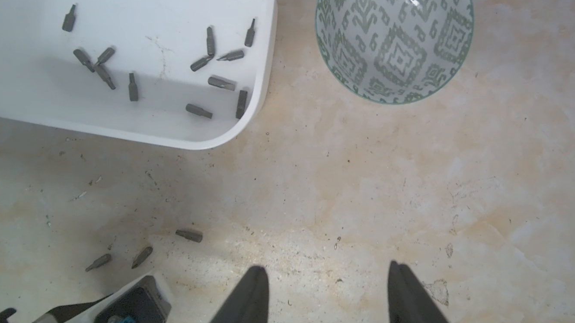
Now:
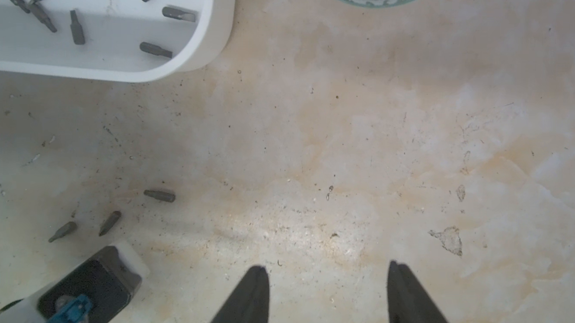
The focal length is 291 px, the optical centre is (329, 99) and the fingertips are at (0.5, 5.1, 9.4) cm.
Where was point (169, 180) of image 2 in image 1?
[198, 222]
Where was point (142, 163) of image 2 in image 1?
[176, 206]
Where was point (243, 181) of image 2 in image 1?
[263, 227]
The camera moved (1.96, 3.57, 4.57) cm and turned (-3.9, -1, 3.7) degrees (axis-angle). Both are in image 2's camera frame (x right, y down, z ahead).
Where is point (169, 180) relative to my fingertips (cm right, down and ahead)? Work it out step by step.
Match in image 1: (198, 222)
Lens distortion: small
With the camera's turn undone = (198, 222) rotated by (3.9, 1, -3.7) degrees = (215, 206)
Disparity in x = 215 - 169 = 46 px
Pixels from centre = 215 - 329 = -114 px
Depth = (focal length * move right - pixels from centre * move ahead) / disparity = (291 * 1.96 - (-114) * 4.57) / 46 = (570.36 - (-520.98)) / 46 = 1091.34 / 46 = 23.7 cm
Right of the camera ≈ -13.0 cm
Down from the camera ≈ 6.1 cm
Offset = (right, down, depth) - fingertips = (-13.0, 6.1, 23.7) - (0.5, 5.1, 9.4) = (-13.5, 1.0, 14.3) cm
Between the fingers? no
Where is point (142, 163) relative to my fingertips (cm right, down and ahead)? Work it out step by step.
Match in image 1: (176, 206)
Lens distortion: small
With the camera's turn undone = (176, 206) rotated by (3.9, 1, -3.7) degrees = (192, 192)
Disparity in x = 192 - 142 = 50 px
Pixels from centre = 192 - 329 = -137 px
Depth = (focal length * move right - pixels from centre * move ahead) / disparity = (291 * 1.96 - (-137) * 4.57) / 50 = (570.36 - (-626.09)) / 50 = 1196.45 / 50 = 23.9 cm
Right of the camera ≈ -15.3 cm
Down from the camera ≈ 4.9 cm
Offset = (right, down, depth) - fingertips = (-15.3, 4.9, 23.9) - (0.5, 5.1, 9.4) = (-15.8, -0.2, 14.5) cm
Between the fingers? no
